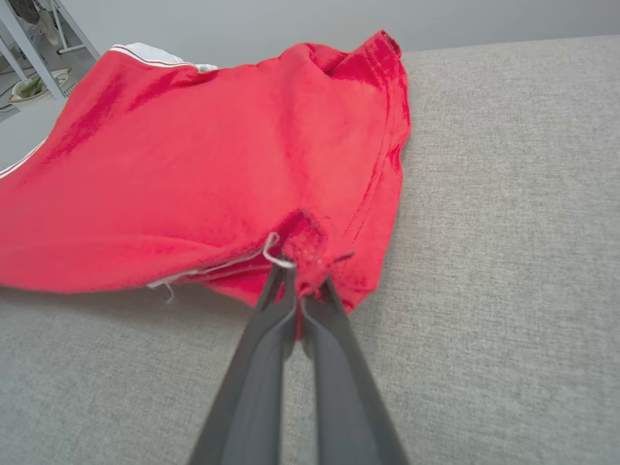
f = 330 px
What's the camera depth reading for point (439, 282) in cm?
approx. 16.2 centimetres

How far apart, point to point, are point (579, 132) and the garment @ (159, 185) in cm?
approx. 27.2 centimetres

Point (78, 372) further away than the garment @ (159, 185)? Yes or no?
no

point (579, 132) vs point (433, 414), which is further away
point (579, 132)

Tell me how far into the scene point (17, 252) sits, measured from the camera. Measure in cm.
approx. 21.2 centimetres

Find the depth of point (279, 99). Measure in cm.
approx. 26.9 centimetres

